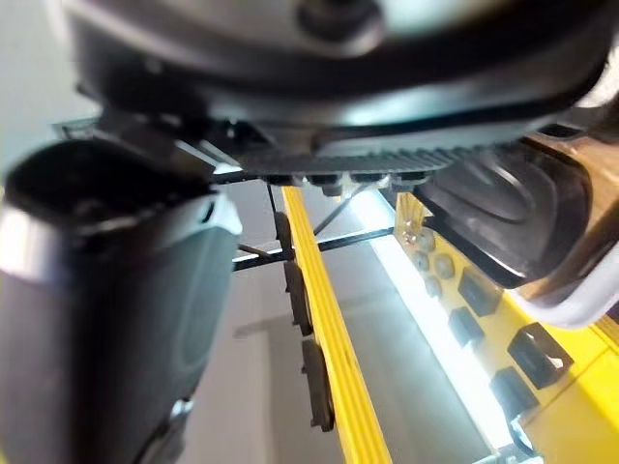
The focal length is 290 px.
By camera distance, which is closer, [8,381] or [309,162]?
[8,381]

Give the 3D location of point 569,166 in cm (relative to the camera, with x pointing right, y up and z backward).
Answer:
(20.7, 5.8, -23.7)

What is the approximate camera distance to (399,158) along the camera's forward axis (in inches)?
2.55

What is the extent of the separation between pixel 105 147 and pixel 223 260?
0.113ft

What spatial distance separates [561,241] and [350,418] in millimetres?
236

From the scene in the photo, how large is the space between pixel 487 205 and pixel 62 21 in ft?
1.148

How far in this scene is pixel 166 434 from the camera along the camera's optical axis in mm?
69

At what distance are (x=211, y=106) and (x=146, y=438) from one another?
0.230ft

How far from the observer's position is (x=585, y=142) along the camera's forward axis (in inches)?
8.87

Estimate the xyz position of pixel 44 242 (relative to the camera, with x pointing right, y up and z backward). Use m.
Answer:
(-0.036, -0.001, -0.039)

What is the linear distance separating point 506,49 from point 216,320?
0.266 ft

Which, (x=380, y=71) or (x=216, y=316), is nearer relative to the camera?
(x=380, y=71)

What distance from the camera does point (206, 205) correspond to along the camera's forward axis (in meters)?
0.060

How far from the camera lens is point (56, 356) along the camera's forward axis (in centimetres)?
4.3

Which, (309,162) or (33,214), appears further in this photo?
(309,162)

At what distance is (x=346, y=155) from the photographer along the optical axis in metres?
0.065

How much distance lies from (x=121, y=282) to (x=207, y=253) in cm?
2.1

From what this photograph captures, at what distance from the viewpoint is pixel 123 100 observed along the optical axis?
0.164 ft

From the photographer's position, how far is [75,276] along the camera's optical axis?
4.1 centimetres

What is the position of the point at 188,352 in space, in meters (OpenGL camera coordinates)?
(-0.030, -0.027, -0.068)

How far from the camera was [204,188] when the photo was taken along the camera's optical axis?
6.0cm
